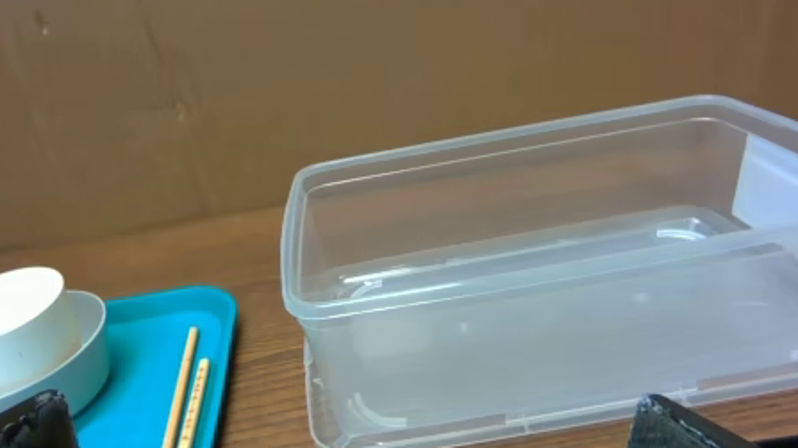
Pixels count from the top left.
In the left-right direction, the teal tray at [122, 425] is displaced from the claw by 15 cm left.
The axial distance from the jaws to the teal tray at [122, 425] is 21 cm.
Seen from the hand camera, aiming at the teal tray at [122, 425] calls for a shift down.
